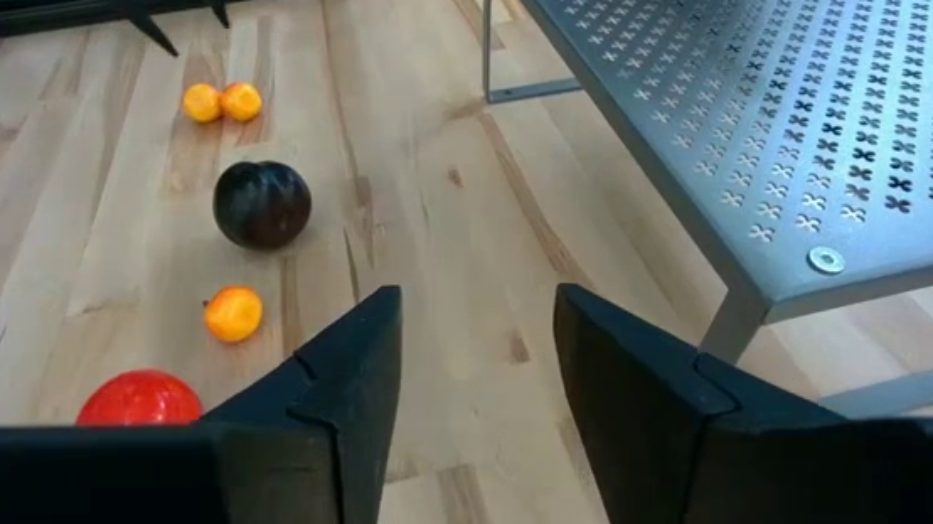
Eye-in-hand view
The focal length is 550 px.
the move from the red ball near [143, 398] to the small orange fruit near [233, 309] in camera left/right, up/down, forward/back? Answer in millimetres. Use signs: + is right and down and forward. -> (21, -32, 55)
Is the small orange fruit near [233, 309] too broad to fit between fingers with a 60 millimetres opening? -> No
